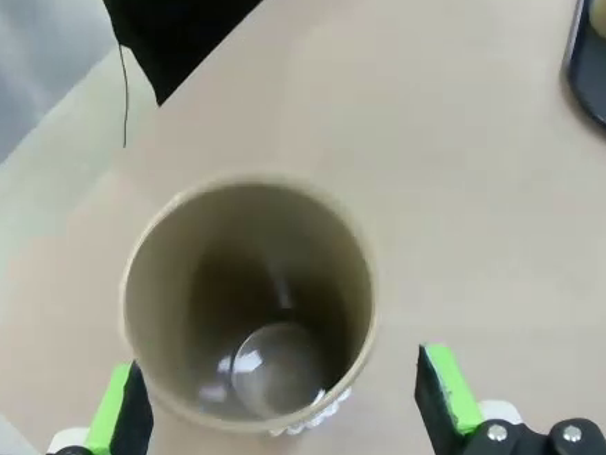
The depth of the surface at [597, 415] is twenty-eight centimetres.
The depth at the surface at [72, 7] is one hundred eighty-four centimetres.
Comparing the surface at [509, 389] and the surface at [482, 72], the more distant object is the surface at [482, 72].
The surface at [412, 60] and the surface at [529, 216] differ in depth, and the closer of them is the surface at [529, 216].
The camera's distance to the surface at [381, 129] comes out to thirty-eight centimetres.
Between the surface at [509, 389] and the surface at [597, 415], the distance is seven centimetres.
